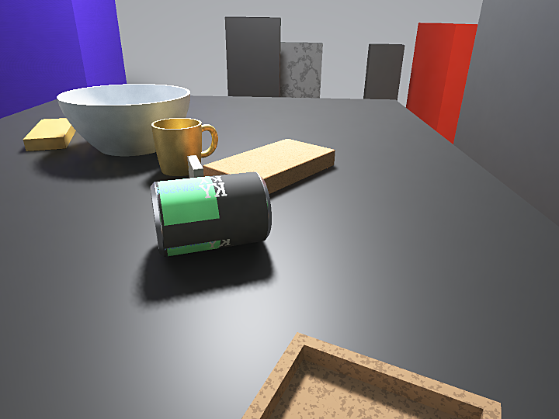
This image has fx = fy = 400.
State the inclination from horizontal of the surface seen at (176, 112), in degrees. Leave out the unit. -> 73
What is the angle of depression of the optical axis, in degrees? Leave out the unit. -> 25
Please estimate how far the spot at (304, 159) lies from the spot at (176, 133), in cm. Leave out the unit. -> 19.0
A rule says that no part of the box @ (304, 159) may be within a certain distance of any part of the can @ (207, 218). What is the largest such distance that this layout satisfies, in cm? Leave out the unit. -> 6.1
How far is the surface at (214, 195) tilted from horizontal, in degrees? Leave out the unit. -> 40
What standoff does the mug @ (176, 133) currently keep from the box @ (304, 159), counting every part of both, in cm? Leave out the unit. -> 3.5
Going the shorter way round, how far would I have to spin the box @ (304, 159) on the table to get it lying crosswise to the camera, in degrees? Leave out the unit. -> 50
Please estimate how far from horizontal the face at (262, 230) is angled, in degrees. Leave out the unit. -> 74
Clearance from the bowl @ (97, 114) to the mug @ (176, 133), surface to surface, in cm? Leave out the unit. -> 2.4
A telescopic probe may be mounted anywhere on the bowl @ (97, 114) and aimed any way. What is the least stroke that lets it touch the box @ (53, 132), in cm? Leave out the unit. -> 3.1
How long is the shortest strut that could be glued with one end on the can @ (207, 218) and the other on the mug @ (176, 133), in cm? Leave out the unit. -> 17.2
